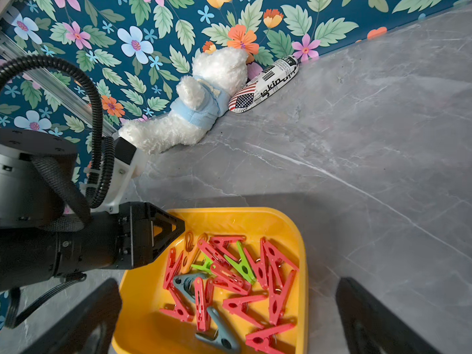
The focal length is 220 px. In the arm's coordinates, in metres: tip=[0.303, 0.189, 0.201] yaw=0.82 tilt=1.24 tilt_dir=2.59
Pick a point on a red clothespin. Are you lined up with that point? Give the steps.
Red clothespin: at (234, 305)
Going straight down, the gripper lands at: (323, 339)
Offset right in the picture ≈ -0.093 m
Offset up in the picture ≈ 0.035 m
Picture right, in the arm's axes = (cos(yaw), sin(yaw)) = (cos(0.82), sin(0.82)) = (0.682, 0.731)
Picture up, in the arm's axes = (-sin(yaw), cos(yaw)) = (-0.731, 0.682)
Move = offset right * picture right + offset up * picture up = -0.093 * (0.682, 0.731) + 0.035 * (-0.731, 0.682) = (-0.089, -0.044) m
New position = tip + move = (0.303, 0.189) + (-0.089, -0.044) = (0.214, 0.145) m
Length of the move = sqrt((-0.089)^2 + (-0.044)^2) = 0.099 m
Lined up (within 0.02 m)? 0.099 >= 0.02, so no
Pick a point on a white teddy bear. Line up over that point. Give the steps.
White teddy bear: at (205, 90)
Going straight down, the gripper lands at: (323, 339)
Offset right in the picture ≈ -0.095 m
Offset up in the picture ≈ 0.357 m
Picture right, in the arm's axes = (cos(yaw), sin(yaw)) = (cos(0.82), sin(0.82)) = (0.682, 0.731)
Picture up, in the arm's axes = (-sin(yaw), cos(yaw)) = (-0.731, 0.682)
Move = offset right * picture right + offset up * picture up = -0.095 * (0.682, 0.731) + 0.357 * (-0.731, 0.682) = (-0.326, 0.174) m
New position = tip + move = (0.303, 0.189) + (-0.326, 0.174) = (-0.023, 0.363) m
Length of the move = sqrt((-0.326)^2 + 0.174^2) = 0.370 m
Lined up to begin with (within 0.02 m)? 0.370 >= 0.02, so no
